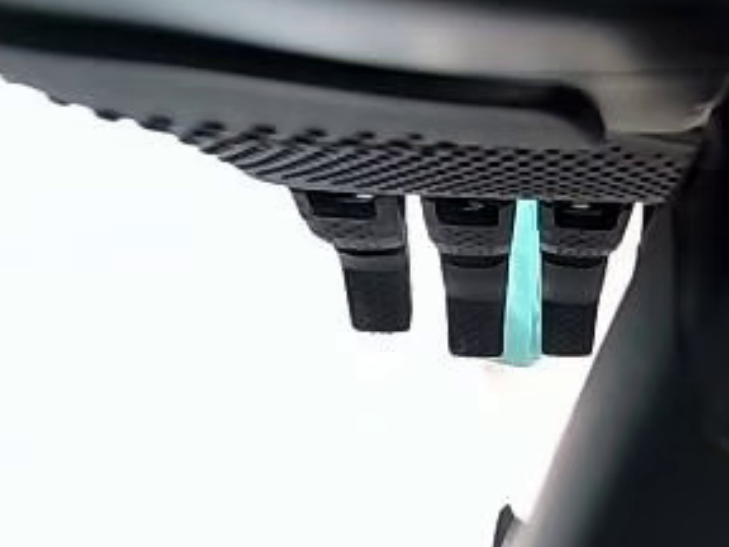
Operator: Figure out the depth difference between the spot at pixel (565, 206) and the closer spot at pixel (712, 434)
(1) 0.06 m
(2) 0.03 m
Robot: (1)
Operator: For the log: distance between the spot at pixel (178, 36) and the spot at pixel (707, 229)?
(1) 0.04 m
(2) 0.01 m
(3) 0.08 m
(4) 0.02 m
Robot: (1)
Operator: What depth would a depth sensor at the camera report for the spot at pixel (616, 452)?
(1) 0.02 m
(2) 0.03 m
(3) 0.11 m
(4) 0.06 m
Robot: (4)
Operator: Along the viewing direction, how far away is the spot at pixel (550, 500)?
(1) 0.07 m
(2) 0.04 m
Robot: (1)
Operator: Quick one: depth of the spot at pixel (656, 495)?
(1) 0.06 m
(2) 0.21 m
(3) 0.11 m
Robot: (1)
